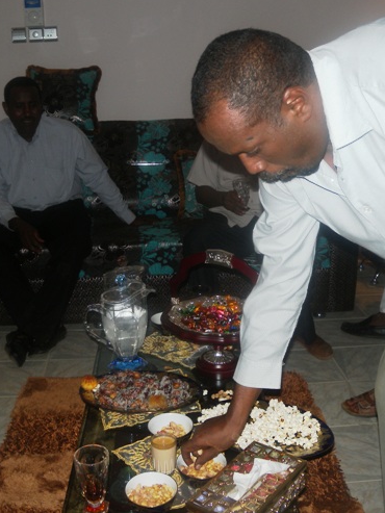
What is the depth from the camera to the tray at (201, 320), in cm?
179.3
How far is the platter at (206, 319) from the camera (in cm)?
179.3
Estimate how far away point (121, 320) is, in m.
1.72
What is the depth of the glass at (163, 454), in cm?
133.1
